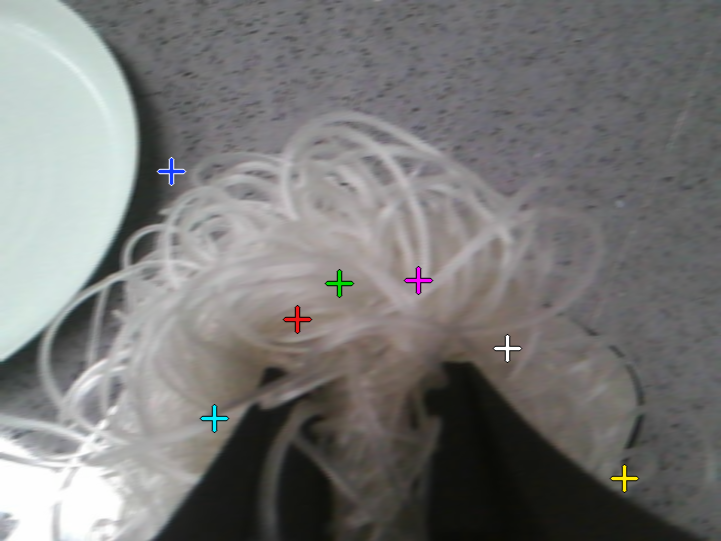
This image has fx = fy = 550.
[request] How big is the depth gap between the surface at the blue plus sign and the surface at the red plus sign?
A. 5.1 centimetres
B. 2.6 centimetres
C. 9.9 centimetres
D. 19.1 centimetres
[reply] C. 9.9 centimetres
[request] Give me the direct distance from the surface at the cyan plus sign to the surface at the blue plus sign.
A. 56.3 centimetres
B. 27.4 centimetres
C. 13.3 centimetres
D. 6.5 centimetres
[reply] C. 13.3 centimetres
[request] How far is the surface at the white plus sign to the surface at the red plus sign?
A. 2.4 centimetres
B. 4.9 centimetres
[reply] B. 4.9 centimetres
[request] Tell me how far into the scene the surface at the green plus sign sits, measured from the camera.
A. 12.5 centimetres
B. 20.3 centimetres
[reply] A. 12.5 centimetres
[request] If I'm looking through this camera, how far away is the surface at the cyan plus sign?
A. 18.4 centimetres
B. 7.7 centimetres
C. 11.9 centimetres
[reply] C. 11.9 centimetres
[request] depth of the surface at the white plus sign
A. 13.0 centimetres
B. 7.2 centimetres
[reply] A. 13.0 centimetres
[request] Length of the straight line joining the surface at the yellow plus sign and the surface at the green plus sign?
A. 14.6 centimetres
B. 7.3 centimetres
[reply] A. 14.6 centimetres
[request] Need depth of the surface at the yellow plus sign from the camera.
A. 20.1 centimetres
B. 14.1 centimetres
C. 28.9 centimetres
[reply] A. 20.1 centimetres
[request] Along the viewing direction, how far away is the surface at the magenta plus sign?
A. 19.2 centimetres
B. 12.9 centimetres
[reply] B. 12.9 centimetres
